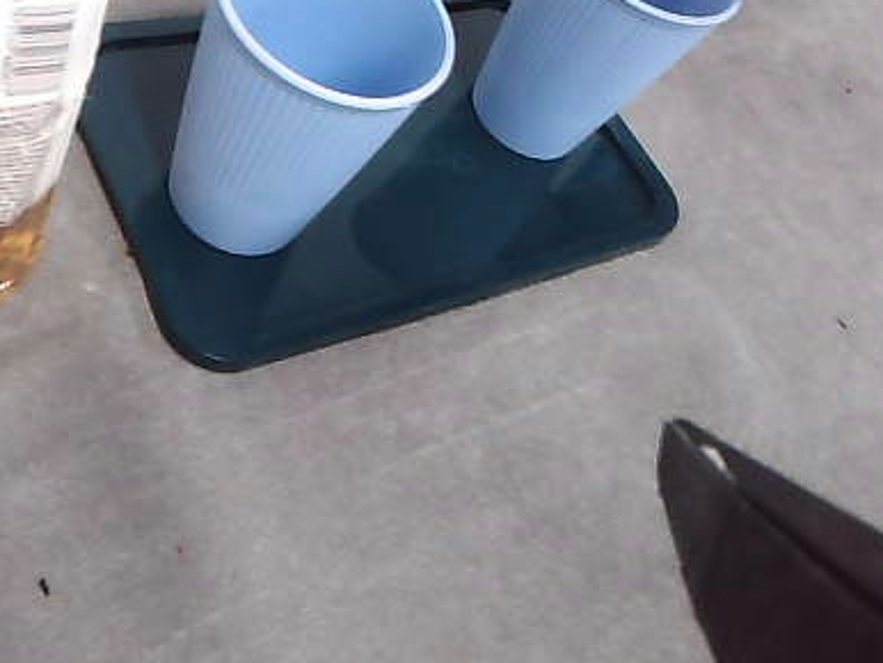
Is the separation between the tray seen at x=401, y=241 and the tool tip below 22cm?
[1] Yes
[2] No
2
What forward advance puts the fingertips level with the cups seen at x=300, y=81?
[1] 12cm
[2] 33cm
[3] 56cm
[4] 20cm
4
